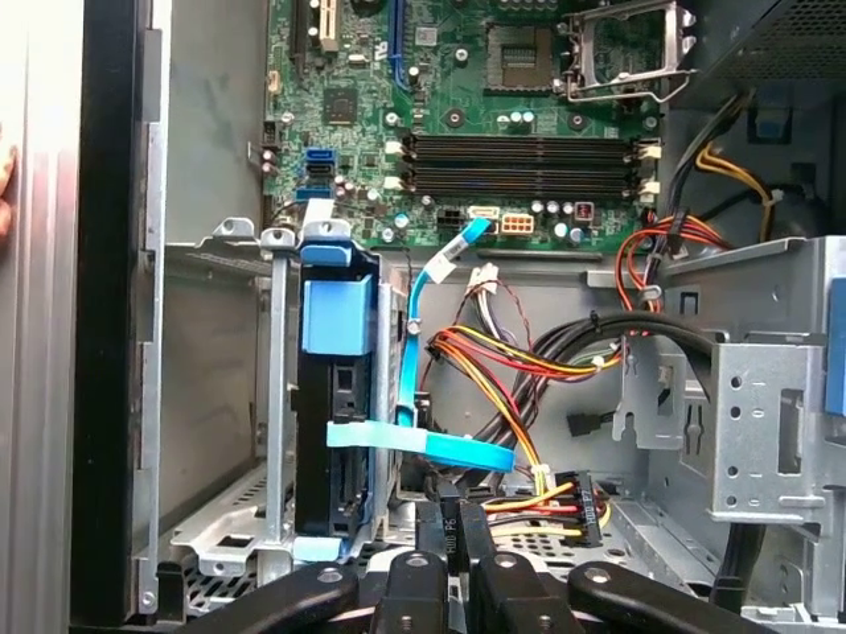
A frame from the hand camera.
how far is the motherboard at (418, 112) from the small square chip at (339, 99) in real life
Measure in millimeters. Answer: Somewhere around 51 millimeters.
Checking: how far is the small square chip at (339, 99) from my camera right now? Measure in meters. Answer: 0.326 meters or so.
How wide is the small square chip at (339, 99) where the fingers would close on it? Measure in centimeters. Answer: I'd put it at 2.2 centimeters.
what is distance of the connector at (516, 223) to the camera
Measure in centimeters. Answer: 31.3 centimeters.
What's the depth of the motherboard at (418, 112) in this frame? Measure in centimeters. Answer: Roughly 32.4 centimeters from the viewpoint.
